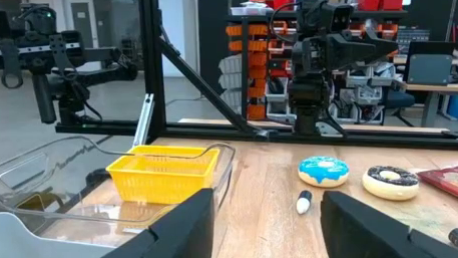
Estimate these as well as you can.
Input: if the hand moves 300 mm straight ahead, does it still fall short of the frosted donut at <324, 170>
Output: yep
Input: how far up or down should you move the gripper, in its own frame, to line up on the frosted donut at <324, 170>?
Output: 172 mm down
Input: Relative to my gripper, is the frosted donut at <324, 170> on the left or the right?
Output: right
